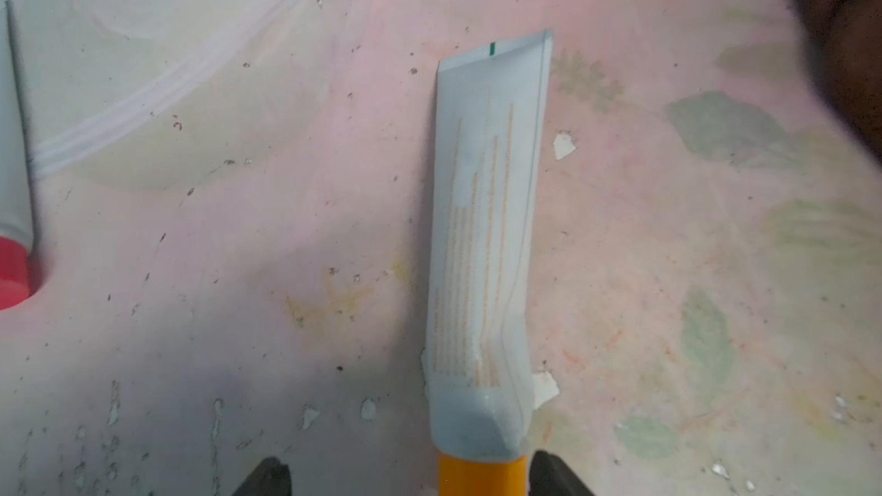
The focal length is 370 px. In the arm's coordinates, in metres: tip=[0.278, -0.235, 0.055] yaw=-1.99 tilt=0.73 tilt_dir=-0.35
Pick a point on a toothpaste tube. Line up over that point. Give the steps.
Toothpaste tube: pixel (487, 238)
Where the gripper would land: (419, 420)
Gap right in the image ≈ 0.025 m
Gap up in the image ≈ 0.057 m
Image right, in the arm's axes = (cos(yaw), sin(yaw)) = (cos(-1.99), sin(-1.99)) = (-0.407, -0.913)
Image up, in the arm's axes = (-sin(yaw), cos(yaw)) = (0.913, -0.407)
Move = gap right × image right + gap up × image up = 0.025 × (-0.407, -0.913) + 0.057 × (0.913, -0.407) = (0.042, -0.046) m
Goal = tip + move = (0.278, -0.235) + (0.042, -0.046) = (0.320, -0.281) m
Distance to move = √(0.042² + (-0.046)²) = 0.062 m
Lined up before moving (within 0.02 m)? 0.062 ≥ 0.02, so no
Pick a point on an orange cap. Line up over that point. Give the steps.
Orange cap: pixel (482, 494)
Where the gripper would land: (419, 420)
Gap right in the image ≈ 0.020 m
Gap up in the image ≈ -0.015 m
Image right, in the arm's axes = (cos(yaw), sin(yaw)) = (cos(-1.99), sin(-1.99)) = (-0.407, -0.913)
Image up, in the arm's axes = (-sin(yaw), cos(yaw)) = (0.913, -0.407)
Move = gap right × image right + gap up × image up = 0.020 × (-0.407, -0.913) + (-0.015) × (0.913, -0.407) = (-0.022, -0.012) m
Goal = tip + move = (0.278, -0.235) + (-0.022, -0.012) = (0.256, -0.247) m
Distance to move = √((-0.022)² + (-0.012)²) = 0.025 m
Lined up before moving (within 0.02 m)? 0.025 ≥ 0.02, so no
